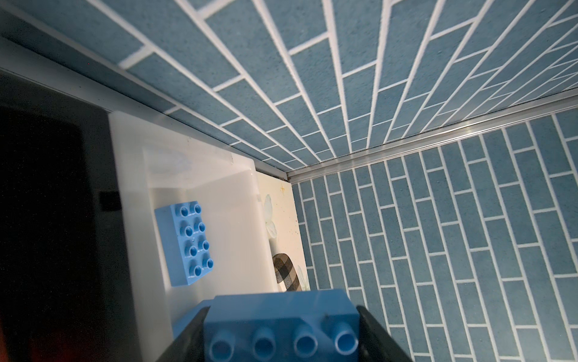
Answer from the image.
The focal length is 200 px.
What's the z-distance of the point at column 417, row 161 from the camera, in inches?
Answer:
The depth is 21.2 in.
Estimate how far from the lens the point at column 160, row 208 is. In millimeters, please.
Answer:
Maybe 163 mm.
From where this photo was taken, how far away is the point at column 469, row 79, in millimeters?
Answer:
That's 305 mm.
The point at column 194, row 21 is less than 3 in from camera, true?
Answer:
no
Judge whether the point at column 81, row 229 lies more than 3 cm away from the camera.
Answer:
yes
